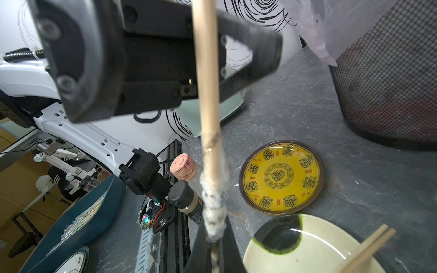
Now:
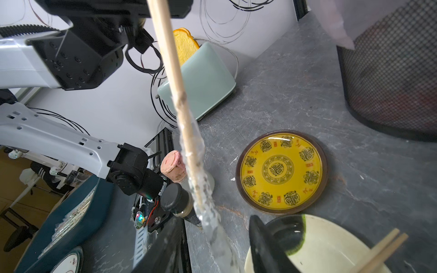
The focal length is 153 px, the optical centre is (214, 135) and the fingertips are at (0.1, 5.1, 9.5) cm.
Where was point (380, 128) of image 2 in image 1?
[374, 138]
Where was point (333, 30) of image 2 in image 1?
[318, 51]
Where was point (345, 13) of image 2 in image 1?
[326, 38]
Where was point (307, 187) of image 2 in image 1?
[305, 191]
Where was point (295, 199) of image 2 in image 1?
[293, 202]
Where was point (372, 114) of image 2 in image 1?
[364, 124]
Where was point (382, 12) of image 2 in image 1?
[354, 37]
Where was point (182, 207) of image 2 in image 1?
[187, 202]
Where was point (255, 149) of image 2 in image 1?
[258, 157]
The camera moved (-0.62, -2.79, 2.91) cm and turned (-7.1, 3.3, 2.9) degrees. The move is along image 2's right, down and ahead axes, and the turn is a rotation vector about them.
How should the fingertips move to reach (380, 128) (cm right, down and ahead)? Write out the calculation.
Match in image 1: (374, 138)
Lens distortion: small
Without the rotation = (374, 138) rotated by (7.1, -3.3, -2.9) degrees = (357, 112)
Parallax in x = 357 - 380 = -23 px
Pixels from centre = 357 - 214 = 143 px
Depth = (focal length × move right - pixels from centre × move ahead) / parallax = (153 × (-0.62) - 143 × 2.91) / (-23) = (-94.86 - 416.13) / (-23) = -510.99 / (-23) = 22.2 cm
Right of the camera ≈ 24.3 cm
Down from the camera ≈ -1.1 cm
Offset = (right, down, depth) - fingertips = (24.3, -1.1, 22.2) - (0.1, 5.1, 9.5) = (24.2, -6.2, 12.7) cm
Between the fingers? no
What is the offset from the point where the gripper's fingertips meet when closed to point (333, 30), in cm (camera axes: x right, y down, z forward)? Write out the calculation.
Match in image 1: (318, 51)
Lens distortion: small
Without the rotation = (318, 51) rotated by (7.1, -3.3, -2.9) degrees = (308, 23)
Parallax in x = 308 - 333 = -25 px
Pixels from centre = 308 - 214 = 94 px
Depth = (focal length × move right - pixels from centre × move ahead) / parallax = (153 × (-0.62) - 94 × 2.91) / (-25) = (-94.86 - 273.54) / (-25) = -368.4 / (-25) = 14.7 cm
Right of the camera ≈ 11.5 cm
Down from the camera ≈ -9.5 cm
Offset = (right, down, depth) - fingertips = (11.5, -9.5, 14.7) - (0.1, 5.1, 9.5) = (11.4, -14.6, 5.2) cm
Between the fingers? no
